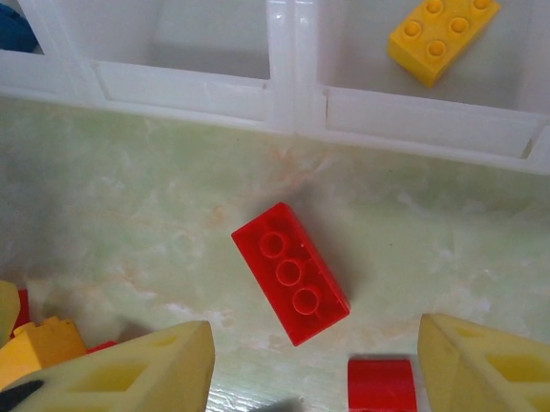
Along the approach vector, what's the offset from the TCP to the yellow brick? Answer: 133 millimeters
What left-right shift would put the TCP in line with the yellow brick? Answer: 66 millimeters to the right
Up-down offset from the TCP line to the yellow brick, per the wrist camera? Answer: 68 millimeters up
